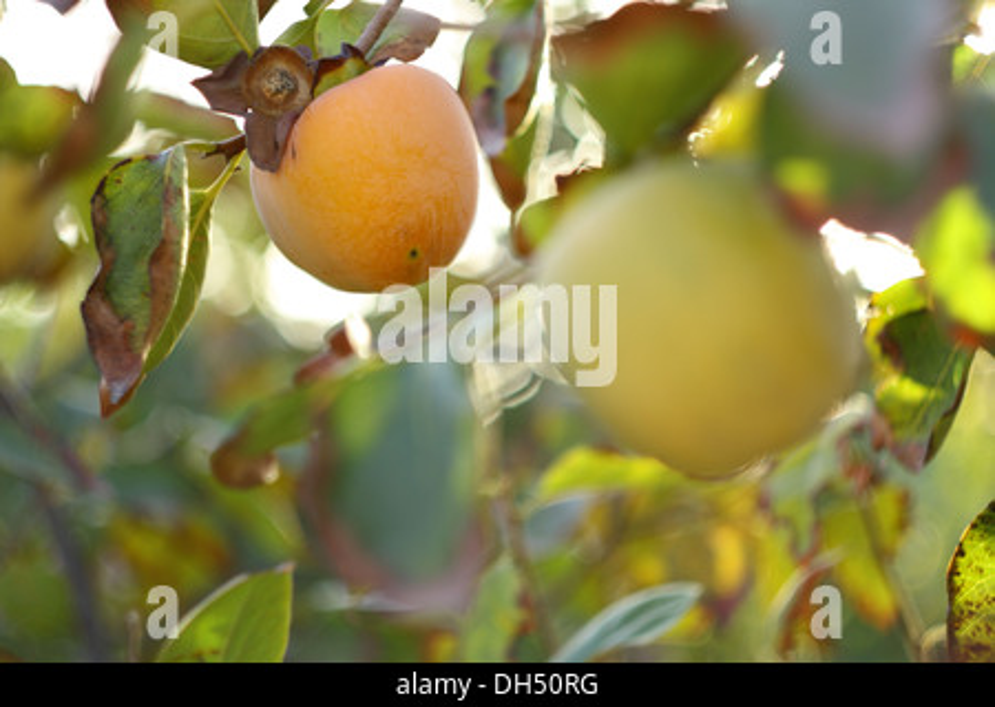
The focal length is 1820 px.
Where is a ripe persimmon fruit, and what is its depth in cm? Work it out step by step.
Position in the image: (374, 182)
Endpoints: (301, 268), (452, 89)
Size in the image = sqrt((452 - 301)^2 + (268 - 89)^2) = 234 px
True size: about 6.6 cm
Distance = focal length * true size / size in the image = 1820 * 6.6 / 234 = 51.3 cm
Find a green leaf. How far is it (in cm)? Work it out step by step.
Position in the image: (135, 266)
Endpoints: (109, 414), (155, 155)
Size in the image = sqrt((155 - 109)^2 + (414 - 155)^2) = 263 px
True size: about 7.1 cm
Distance = focal length * true size / size in the image = 1820 * 7.1 / 263 = 49.1 cm
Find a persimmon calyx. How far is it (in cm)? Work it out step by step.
Position in the image: (275, 91)
Endpoints: (213, 109), (361, 54)
Size in the image = sqrt((361 - 213)^2 + (109 - 54)^2) = 158 px
True size: about 4.5 cm
Distance = focal length * true size / size in the image = 1820 * 4.5 / 158 = 51.8 cm
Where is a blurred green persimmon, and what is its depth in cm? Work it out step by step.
Position in the image: (708, 314)
Endpoints: (622, 175), (788, 445)
Size in the image = sqrt((788 - 622)^2 + (445 - 175)^2) = 317 px
True size: about 8.2 cm
Distance = focal length * true size / size in the image = 1820 * 8.2 / 317 = 47.1 cm
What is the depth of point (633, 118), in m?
0.461
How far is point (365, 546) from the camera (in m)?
0.430
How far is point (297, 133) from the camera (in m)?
0.510
